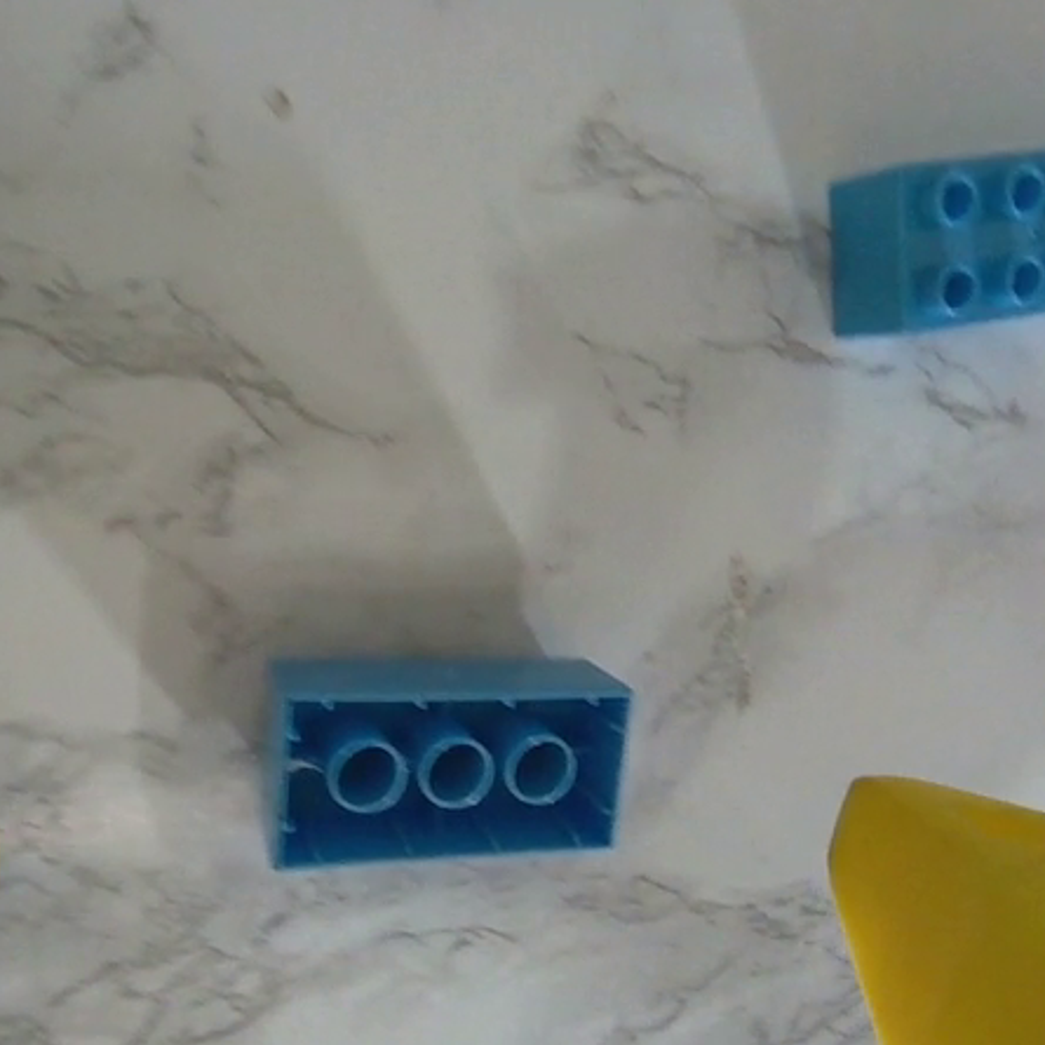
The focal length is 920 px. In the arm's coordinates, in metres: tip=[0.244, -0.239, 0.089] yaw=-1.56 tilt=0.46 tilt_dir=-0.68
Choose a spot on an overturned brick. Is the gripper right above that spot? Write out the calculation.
Overturned brick: at (447, 766)
Spot straight below the gripper: (282, 627)
Offset right in the image ≈ 0.027 m
Offset up in the image ≈ -0.023 m
Image right, in the arm's axes = (cos(yaw), sin(yaw)) = (cos(-1.56), sin(-1.56)) = (0.011, -1.000)
Image up, in the arm's axes = (-sin(yaw), cos(yaw)) = (1.000, 0.011)
Move = offset right × image right + offset up × image up = 0.027 × (0.011, -1.000) + (-0.023) × (1.000, 0.011) = (-0.023, -0.027) m
New position = tip + move = (0.244, -0.239) + (-0.023, -0.027) = (0.221, -0.266) m
Distance to move = √((-0.023)² + (-0.027)²) = 0.035 m
Lined up (within 0.02 m)? 0.035 ≥ 0.02, so no
